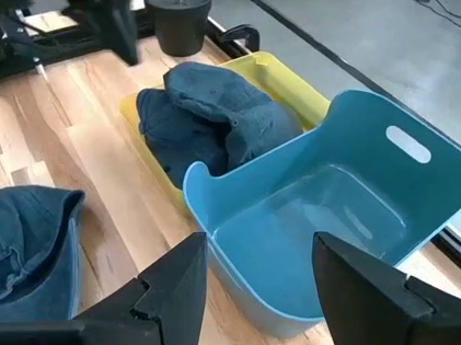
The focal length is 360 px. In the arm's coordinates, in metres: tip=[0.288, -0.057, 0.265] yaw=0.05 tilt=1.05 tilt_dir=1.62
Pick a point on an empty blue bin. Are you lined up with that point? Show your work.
Empty blue bin: pixel (335, 216)
Where the gripper would land if lowered vertically: below the picture
Gap right in the picture ≈ 0.118 m
Gap up in the picture ≈ 0.203 m
Picture right, in the arm's axes = (cos(yaw), sin(yaw)) = (cos(0.05), sin(0.05)) = (0.999, 0.050)
Picture up, in the arm's axes = (-sin(yaw), cos(yaw)) = (-0.050, 0.999)
Move = gap right · picture right + gap up · picture up = 0.118 · (0.999, 0.050) + 0.203 · (-0.050, 0.999) = (0.108, 0.209) m
Goal = tip + move = (0.288, -0.057) + (0.108, 0.209) = (0.396, 0.152) m
Length of the move = √(0.108² + 0.209²) = 0.235 m
Lined up (within 0.02 m)? 0.235 ≥ 0.02, so no
